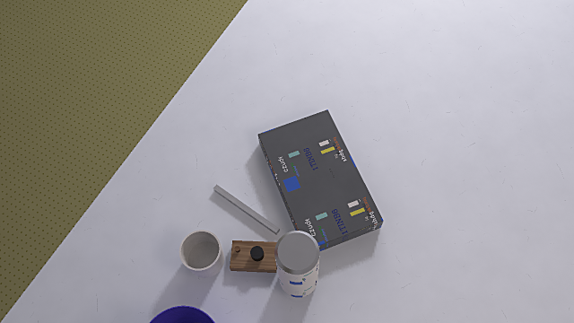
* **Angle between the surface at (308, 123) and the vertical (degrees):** 90 degrees
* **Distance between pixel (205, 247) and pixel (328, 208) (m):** 0.18 meters
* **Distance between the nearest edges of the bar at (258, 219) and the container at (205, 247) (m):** 0.06 meters
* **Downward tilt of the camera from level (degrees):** 64 degrees
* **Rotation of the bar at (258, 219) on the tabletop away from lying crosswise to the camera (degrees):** 37 degrees
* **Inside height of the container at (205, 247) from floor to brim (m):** 0.04 meters
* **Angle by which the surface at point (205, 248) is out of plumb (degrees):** 90 degrees
